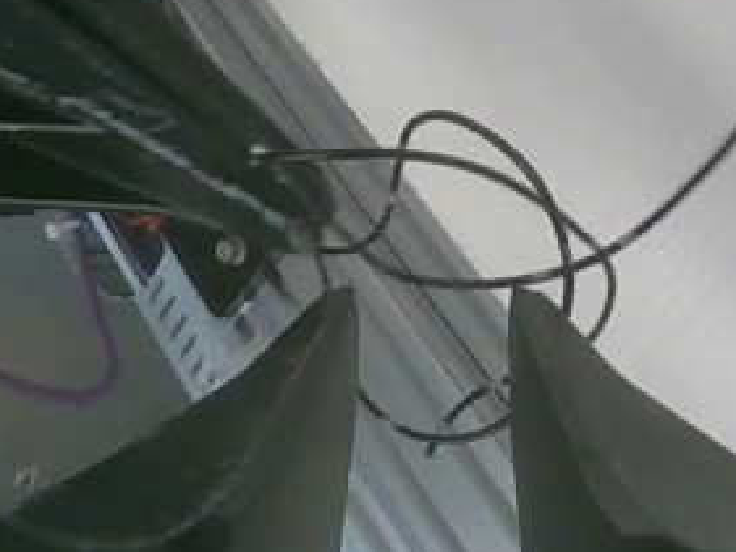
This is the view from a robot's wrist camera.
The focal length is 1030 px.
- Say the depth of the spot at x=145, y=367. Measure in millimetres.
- approximately 520 mm
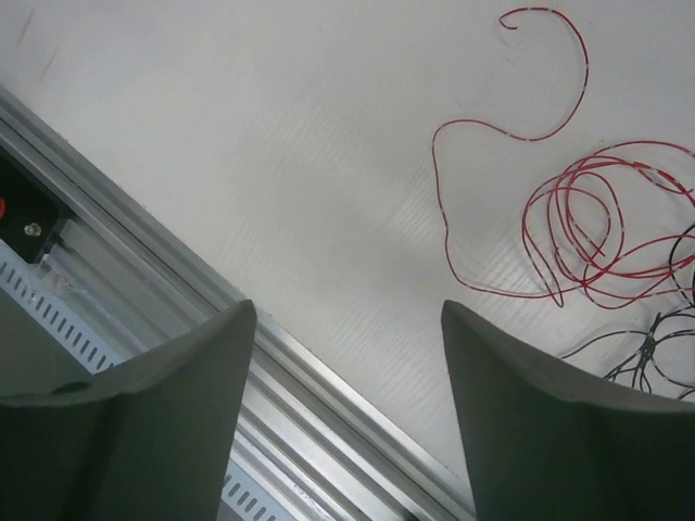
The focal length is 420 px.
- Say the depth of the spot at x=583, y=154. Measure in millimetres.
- approximately 292 mm
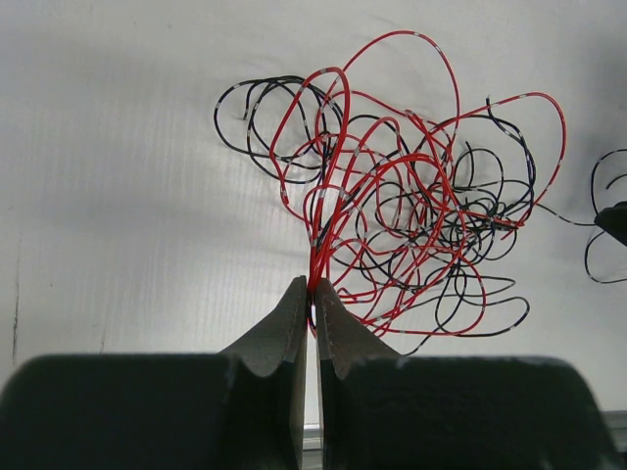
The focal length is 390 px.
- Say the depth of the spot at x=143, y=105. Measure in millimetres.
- approximately 195 mm
